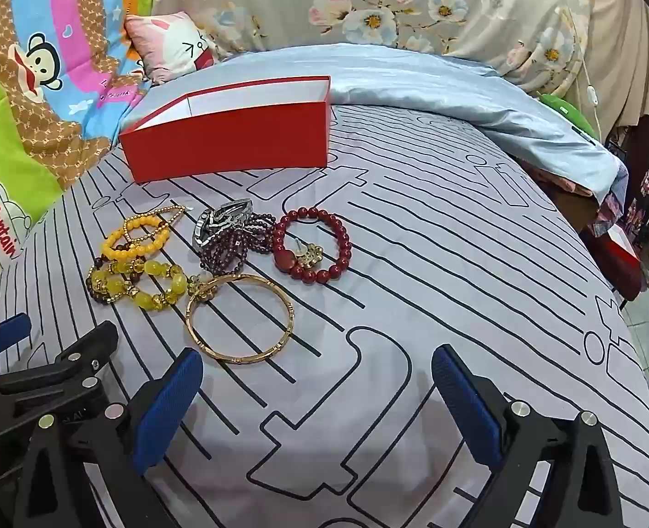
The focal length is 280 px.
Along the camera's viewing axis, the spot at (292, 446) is 10.2 cm out.
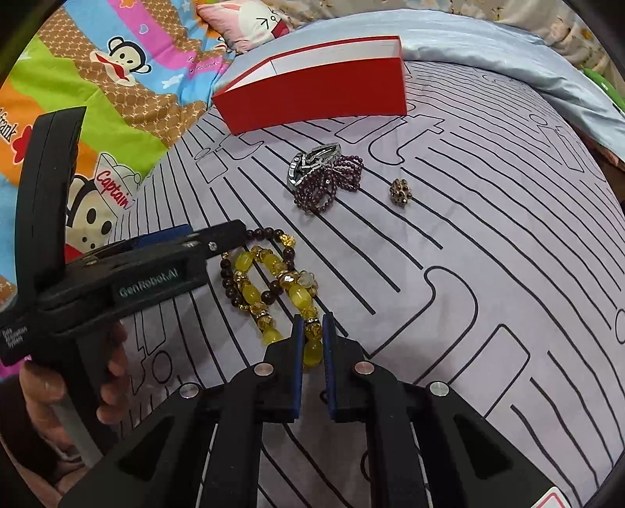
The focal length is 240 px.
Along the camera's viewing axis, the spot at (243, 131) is 27.7 cm out.
